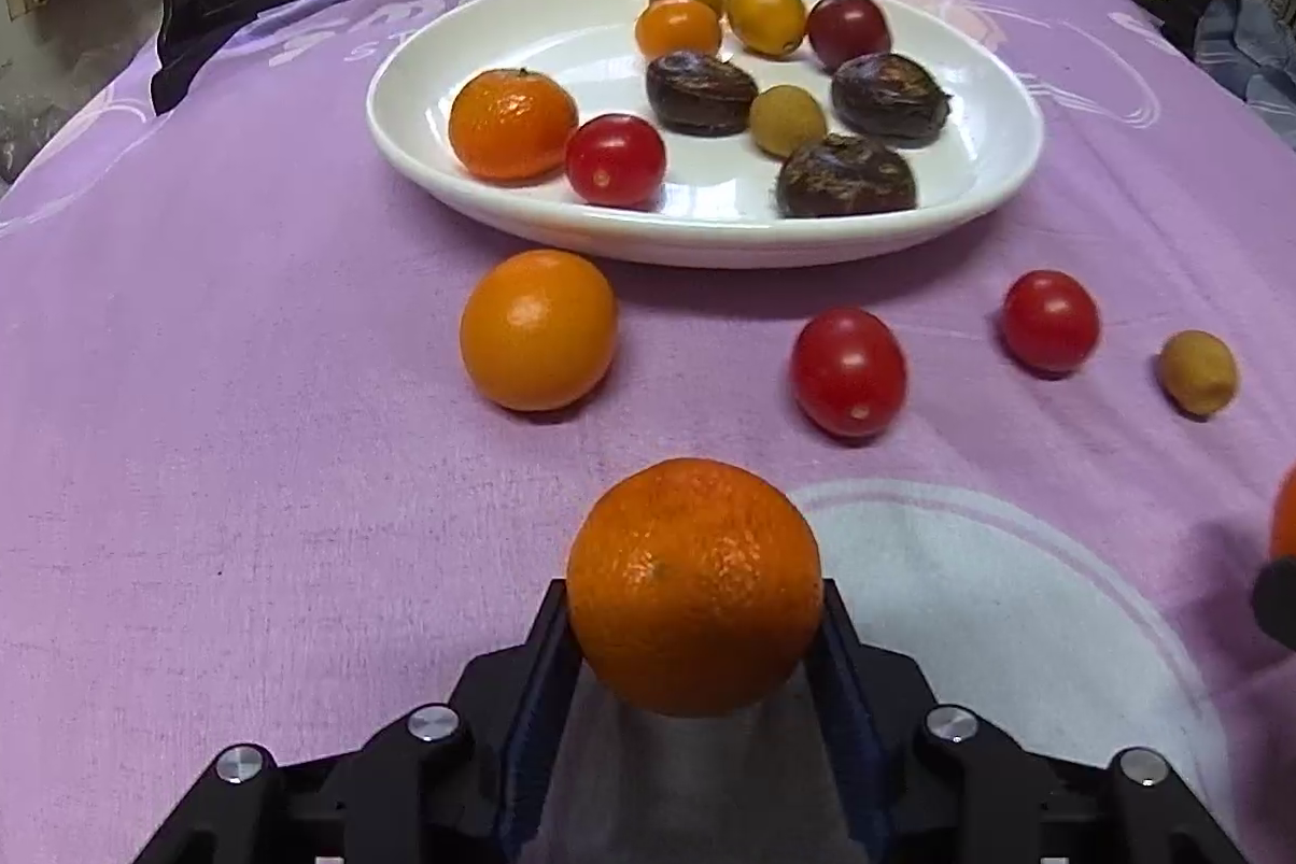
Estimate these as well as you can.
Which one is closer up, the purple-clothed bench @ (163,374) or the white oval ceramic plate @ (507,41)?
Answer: The purple-clothed bench.
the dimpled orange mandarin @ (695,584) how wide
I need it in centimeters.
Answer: 4.3 centimeters.
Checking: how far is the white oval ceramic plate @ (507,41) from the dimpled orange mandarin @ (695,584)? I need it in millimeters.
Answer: 278 millimeters.
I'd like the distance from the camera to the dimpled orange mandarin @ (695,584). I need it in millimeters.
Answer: 99 millimeters.
